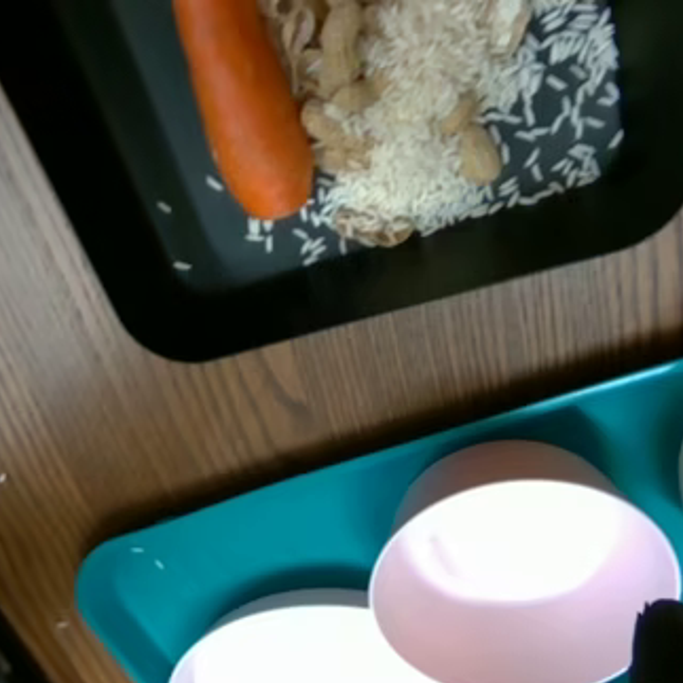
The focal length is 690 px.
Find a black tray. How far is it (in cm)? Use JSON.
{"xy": [83, 53], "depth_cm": 22.8}
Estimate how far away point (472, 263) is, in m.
0.230
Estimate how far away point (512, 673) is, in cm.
30.2
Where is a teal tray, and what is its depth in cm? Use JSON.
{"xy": [294, 536], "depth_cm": 32.6}
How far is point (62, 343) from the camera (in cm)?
28.9
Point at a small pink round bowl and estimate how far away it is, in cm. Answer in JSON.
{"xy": [525, 563], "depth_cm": 31.6}
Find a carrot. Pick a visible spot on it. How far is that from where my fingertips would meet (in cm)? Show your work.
Where the fingertips would meet: pixel (302, 624), depth ≈ 9.5 cm
Carrot: pixel (244, 91), depth ≈ 20.7 cm
Ahead = object depth - fingertip depth = 20.7 - 9.5 = 11.2 cm
Right of the fingertips ≈ -1.9 cm
Down from the fingertips ≈ -12.1 cm
Distance = √(ahead² + right² + down²) = √(11.2² + (-1.9)² + (-12.1)²) = 16.6 cm
